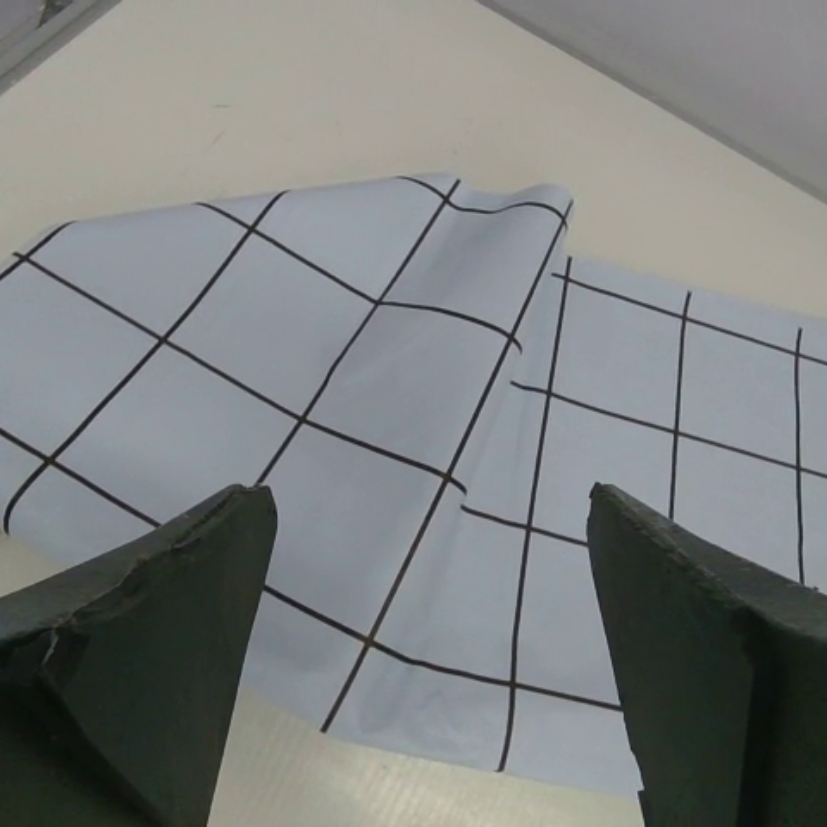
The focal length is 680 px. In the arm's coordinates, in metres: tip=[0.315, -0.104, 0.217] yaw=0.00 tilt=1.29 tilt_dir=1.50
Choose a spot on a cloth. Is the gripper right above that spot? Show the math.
Cloth: at (391, 352)
Going straight down, the gripper lands at: (334, 610)
Error right in the picture: about 0.025 m
Error up in the picture: about 0.145 m
Picture right, in the arm's axes = (cos(yaw), sin(yaw)) = (cos(0.00), sin(0.00)) = (1.000, 0.000)
Picture up, in the arm's axes = (-sin(yaw), cos(yaw)) = (0.000, 1.000)
Move = error right * picture right + error up * picture up = 0.025 * (1.000, 0.000) + 0.145 * (0.000, 1.000) = (0.025, 0.145) m
Target = tip + move = (0.315, -0.104) + (0.025, 0.145) = (0.340, 0.041) m
Length of the move = sqrt(0.025^2 + 0.145^2) = 0.147 m
Lined up (within 0.02 m)? 0.147 >= 0.02, so no
